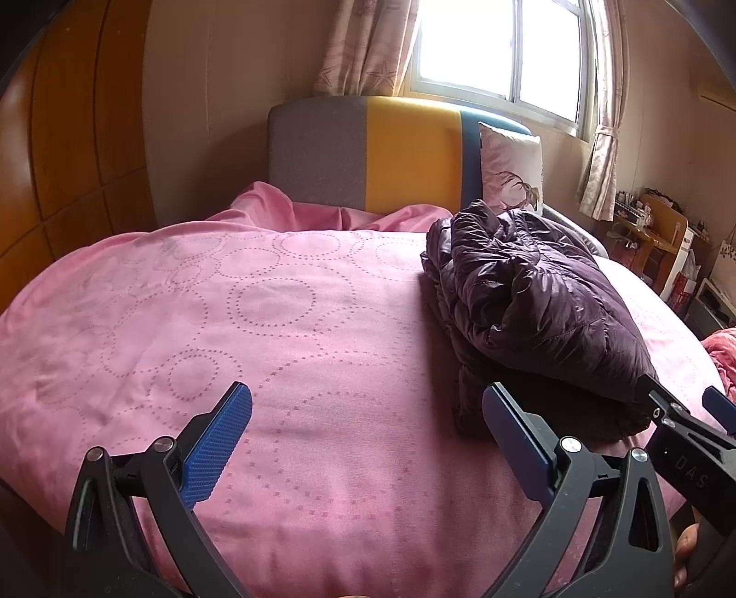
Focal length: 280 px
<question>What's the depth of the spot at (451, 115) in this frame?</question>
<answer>35.4 inches</answer>
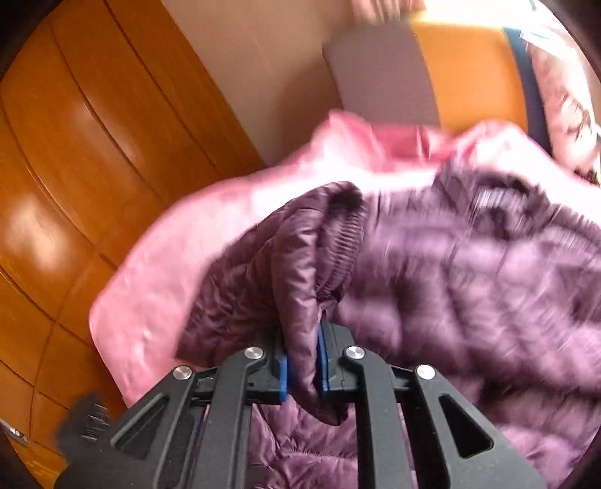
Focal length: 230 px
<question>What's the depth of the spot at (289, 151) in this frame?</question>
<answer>54.0 inches</answer>
